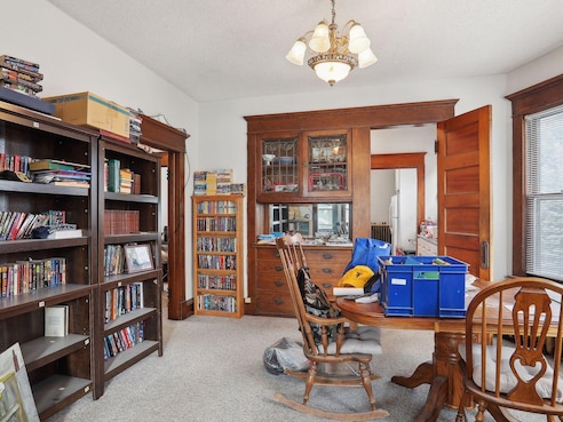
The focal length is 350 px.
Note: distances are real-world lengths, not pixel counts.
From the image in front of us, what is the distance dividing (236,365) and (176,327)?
1.24m

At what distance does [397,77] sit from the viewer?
3828mm

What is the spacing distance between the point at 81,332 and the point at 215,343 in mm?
1313

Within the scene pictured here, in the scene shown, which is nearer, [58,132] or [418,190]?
[58,132]

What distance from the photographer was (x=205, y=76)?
3.70m

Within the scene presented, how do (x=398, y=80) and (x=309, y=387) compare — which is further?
(x=398, y=80)

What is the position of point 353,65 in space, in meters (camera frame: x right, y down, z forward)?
(0.46, -0.94, 2.32)

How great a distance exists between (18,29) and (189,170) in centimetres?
232

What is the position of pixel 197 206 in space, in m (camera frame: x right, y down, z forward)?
(-1.03, -0.05, 4.32)

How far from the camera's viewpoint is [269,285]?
4.22 meters

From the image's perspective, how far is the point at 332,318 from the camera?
206 centimetres

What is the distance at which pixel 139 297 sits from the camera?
289cm

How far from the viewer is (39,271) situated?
2.14 meters

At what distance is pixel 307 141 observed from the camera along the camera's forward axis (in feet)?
13.9

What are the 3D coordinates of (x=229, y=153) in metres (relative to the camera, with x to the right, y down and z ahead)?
(-0.66, -0.72, 4.45)

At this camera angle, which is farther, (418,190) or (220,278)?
(418,190)

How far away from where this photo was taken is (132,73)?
3.26 metres

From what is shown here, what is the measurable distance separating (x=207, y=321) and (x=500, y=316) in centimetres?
317

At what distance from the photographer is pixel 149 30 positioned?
2.78 m

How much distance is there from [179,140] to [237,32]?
156cm

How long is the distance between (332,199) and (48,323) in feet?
9.74

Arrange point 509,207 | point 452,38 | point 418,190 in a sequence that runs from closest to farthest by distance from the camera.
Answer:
point 452,38, point 509,207, point 418,190

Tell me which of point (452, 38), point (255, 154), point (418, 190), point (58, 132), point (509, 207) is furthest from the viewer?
point (418, 190)
